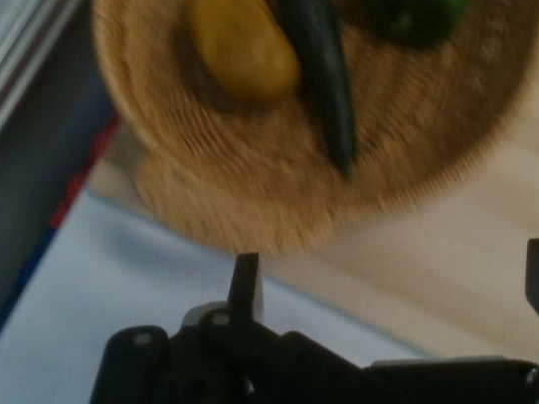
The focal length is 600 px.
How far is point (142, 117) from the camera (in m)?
0.364
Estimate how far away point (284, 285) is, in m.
0.377
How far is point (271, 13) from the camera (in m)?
0.397
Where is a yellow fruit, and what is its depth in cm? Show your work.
Location: (248, 55)
Opposite edges: (204, 63), (274, 21)
Apparent size = √((274 - 204)² + (63 - 21)²) = 82 px
True size ≈ 5.1 cm
Depth = focal length · true size / apparent size = 600 · 5.1 / 82 = 37.3 cm
